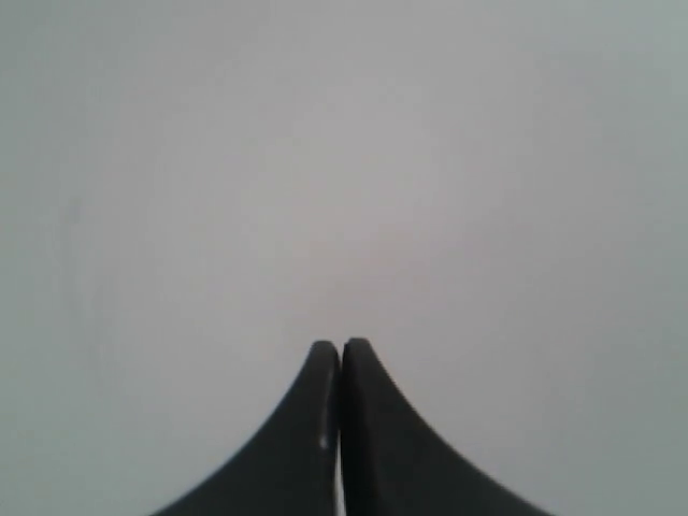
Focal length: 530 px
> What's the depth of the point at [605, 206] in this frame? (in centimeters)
About 32.2 centimeters.
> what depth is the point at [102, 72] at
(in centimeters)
About 32.8 centimeters.
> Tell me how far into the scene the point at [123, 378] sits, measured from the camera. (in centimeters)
About 29.7 centimeters.
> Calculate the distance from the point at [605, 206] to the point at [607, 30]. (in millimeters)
About 115 millimeters.
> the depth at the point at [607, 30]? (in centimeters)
About 34.0 centimeters.
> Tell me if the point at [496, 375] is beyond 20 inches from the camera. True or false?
False.
